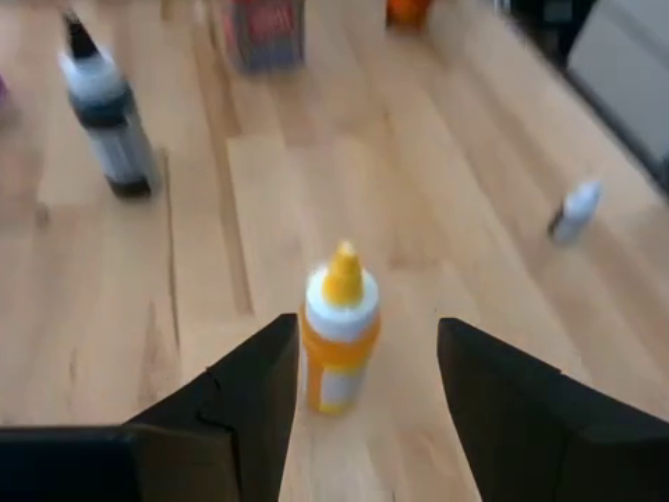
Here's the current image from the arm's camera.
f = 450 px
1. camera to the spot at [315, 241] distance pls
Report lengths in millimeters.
297 mm
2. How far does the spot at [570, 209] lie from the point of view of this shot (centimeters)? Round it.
29 cm
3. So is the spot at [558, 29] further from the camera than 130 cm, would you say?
Nope
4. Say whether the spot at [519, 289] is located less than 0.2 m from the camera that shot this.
Nope
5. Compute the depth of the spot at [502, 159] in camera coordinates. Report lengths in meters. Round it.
0.36 m
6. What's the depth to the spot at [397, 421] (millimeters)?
232 mm
